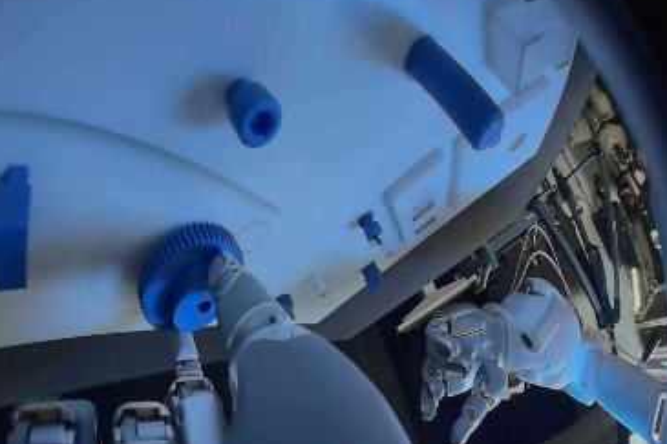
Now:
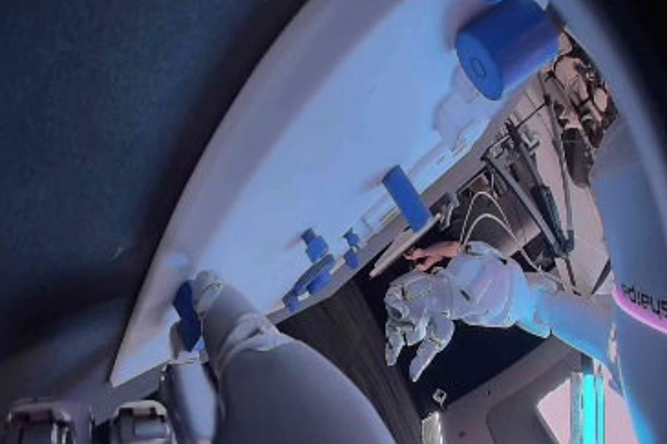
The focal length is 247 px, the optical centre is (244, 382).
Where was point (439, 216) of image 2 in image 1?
[475, 278]
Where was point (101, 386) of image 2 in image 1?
out of view
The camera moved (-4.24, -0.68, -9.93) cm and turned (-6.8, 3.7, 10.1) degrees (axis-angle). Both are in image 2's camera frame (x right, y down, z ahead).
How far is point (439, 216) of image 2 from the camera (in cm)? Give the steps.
Match in image 1: (475, 278)
Lens distortion: too large to triangulate
Depth by eye ≈ 110.7 cm
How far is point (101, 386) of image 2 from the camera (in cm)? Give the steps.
Match in image 1: out of view, so can't triangulate
Depth by eye ≈ 16.8 cm
